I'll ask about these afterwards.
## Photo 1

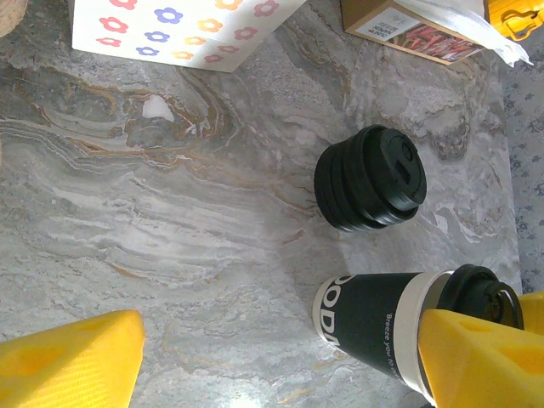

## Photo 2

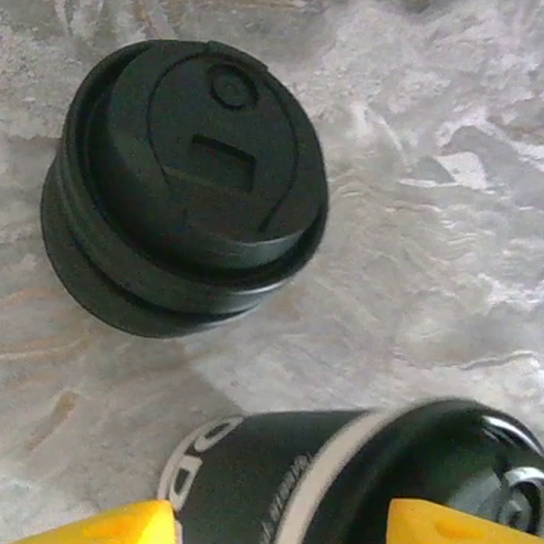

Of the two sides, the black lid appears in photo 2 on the left.
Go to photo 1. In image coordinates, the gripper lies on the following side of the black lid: left.
